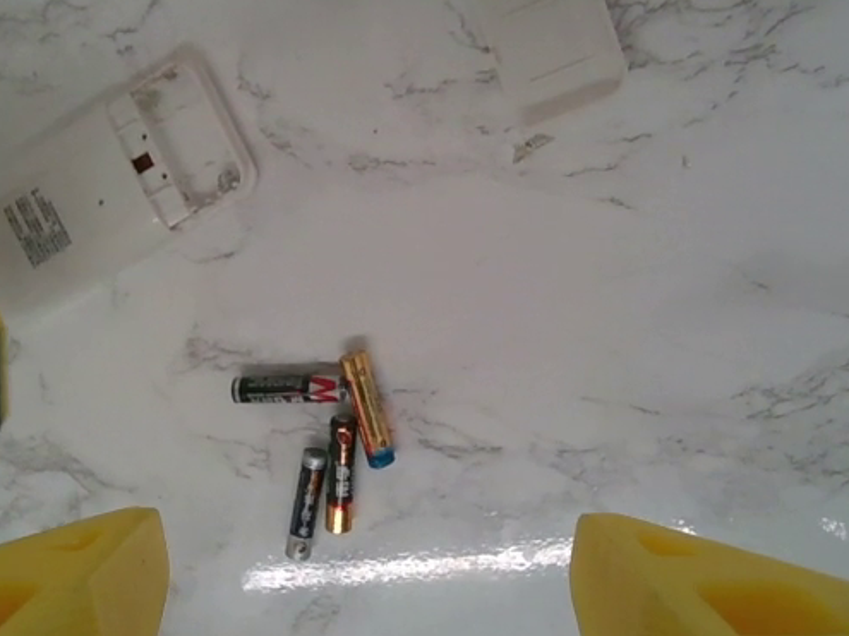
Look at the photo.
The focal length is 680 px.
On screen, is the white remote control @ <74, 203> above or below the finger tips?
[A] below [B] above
B
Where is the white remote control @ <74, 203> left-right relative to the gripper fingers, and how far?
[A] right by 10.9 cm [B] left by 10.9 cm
B
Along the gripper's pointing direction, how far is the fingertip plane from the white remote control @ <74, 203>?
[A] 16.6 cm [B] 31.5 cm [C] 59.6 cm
A
